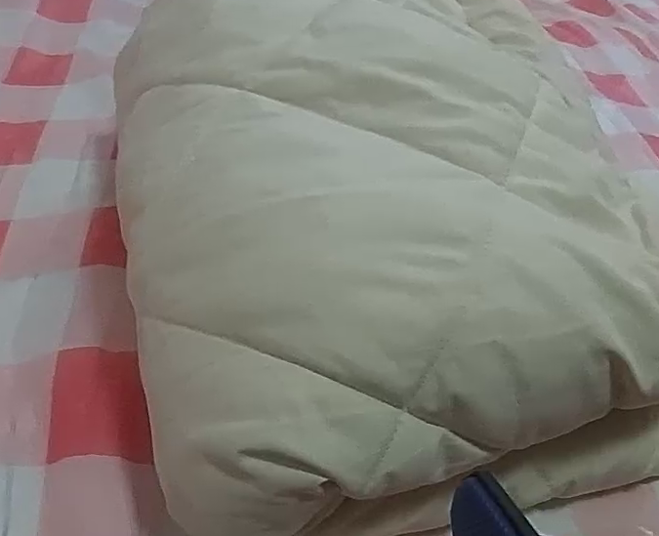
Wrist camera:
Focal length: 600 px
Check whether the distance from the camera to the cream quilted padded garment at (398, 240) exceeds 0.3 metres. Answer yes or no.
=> No.
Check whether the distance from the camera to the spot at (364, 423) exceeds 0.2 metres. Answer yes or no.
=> No.
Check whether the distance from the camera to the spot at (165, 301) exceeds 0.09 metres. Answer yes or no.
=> Yes.
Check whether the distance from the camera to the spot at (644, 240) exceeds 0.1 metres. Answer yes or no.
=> Yes.
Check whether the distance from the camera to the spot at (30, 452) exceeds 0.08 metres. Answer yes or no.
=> Yes.
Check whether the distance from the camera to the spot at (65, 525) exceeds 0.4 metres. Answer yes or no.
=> No.
